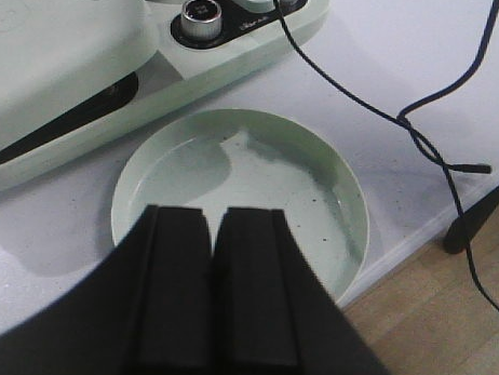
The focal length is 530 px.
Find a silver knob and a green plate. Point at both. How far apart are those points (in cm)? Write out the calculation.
Silver knob: pixel (201, 13), depth ~ 42.9 cm
Green plate: pixel (216, 160), depth ~ 42.4 cm
Gap across the image ~ 11.9 cm
Depth gap = 42.9 - 42.4 = 0.5 cm
Straight-line distance = sqrt(gap across the image**2 + depth gap**2) = sqrt(11.9**2 + 0.5**2) = 11.9 cm
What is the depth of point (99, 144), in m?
0.398
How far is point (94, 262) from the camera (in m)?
0.373
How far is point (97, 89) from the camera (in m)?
0.360
